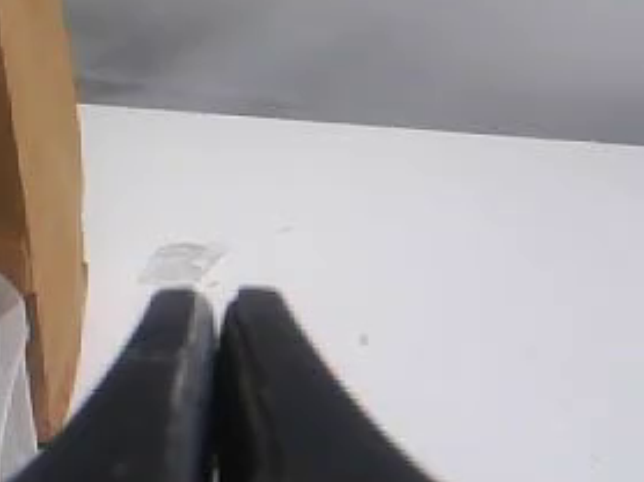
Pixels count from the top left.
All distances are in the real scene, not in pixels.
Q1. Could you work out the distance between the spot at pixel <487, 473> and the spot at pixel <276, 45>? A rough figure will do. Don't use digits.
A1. Forty-one centimetres.

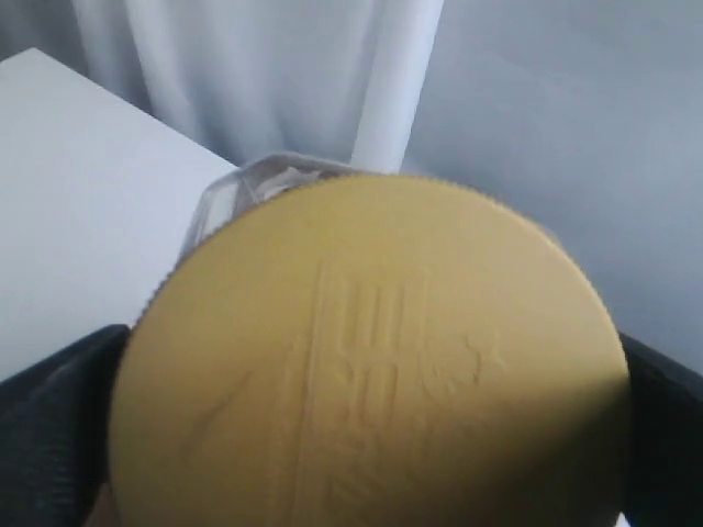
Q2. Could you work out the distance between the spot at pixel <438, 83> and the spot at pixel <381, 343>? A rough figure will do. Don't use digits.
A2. Fifty-three centimetres.

